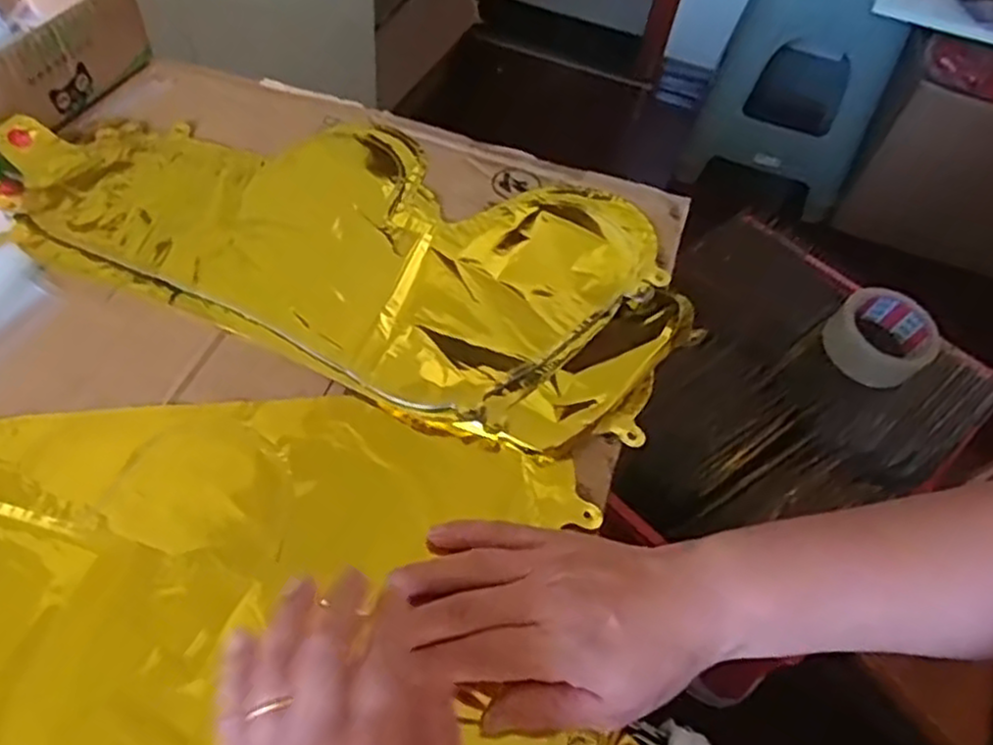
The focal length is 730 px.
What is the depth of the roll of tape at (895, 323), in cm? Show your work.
Edges: (847, 298), (920, 371)
Actual size ≈ 10.9 cm
Apparent size = sqrt((920 - 847)^2 + (371 - 298)^2) = 103 px
Distance from the camera = focal length * actual size / apparent size = 730 * 10.9 / 103 = 77.3 cm
